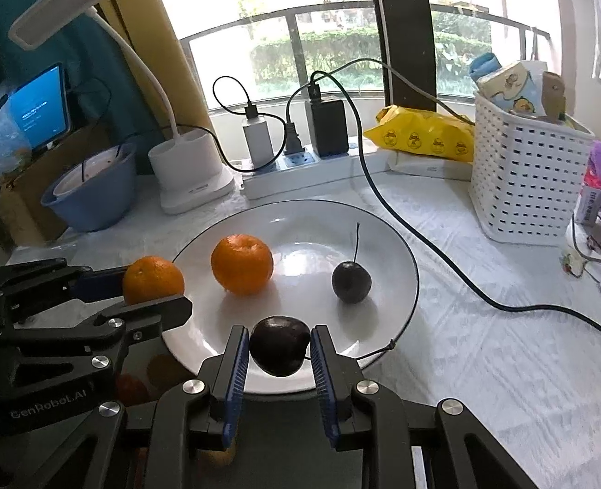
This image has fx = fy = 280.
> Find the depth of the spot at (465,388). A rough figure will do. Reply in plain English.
The distance from the camera to the spot at (465,388) is 13 centimeters.
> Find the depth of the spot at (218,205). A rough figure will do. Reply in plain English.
The distance from the camera to the spot at (218,205) is 33 centimeters.
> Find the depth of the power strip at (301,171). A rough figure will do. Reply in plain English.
The distance from the camera to the power strip at (301,171) is 31 centimeters.
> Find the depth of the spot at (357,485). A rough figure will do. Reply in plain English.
The distance from the camera to the spot at (357,485) is 10 centimeters.
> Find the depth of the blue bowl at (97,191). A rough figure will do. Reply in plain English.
The distance from the camera to the blue bowl at (97,191) is 28 centimeters.
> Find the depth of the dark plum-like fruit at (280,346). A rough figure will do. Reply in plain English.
The distance from the camera to the dark plum-like fruit at (280,346) is 11 centimeters.
